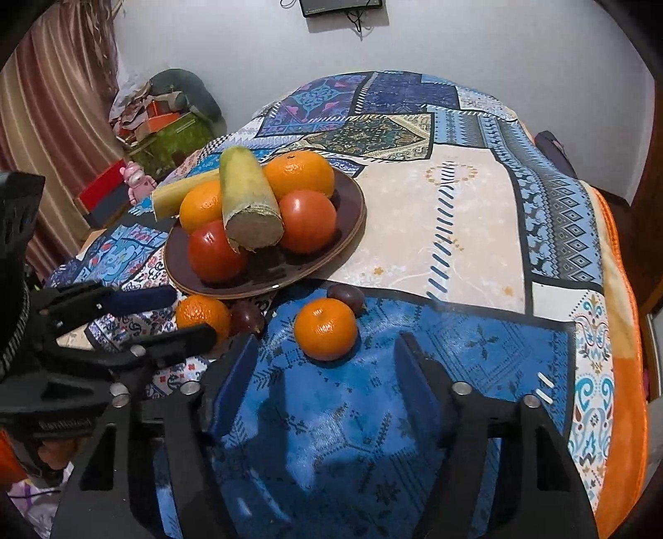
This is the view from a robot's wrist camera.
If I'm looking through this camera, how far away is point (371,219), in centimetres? around 20.8 cm
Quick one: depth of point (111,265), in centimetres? around 23.9 cm
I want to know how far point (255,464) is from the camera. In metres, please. around 0.104 m
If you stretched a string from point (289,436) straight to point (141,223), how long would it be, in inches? around 13.8 in
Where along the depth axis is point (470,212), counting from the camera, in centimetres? around 17.9 cm
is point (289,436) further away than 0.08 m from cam yes
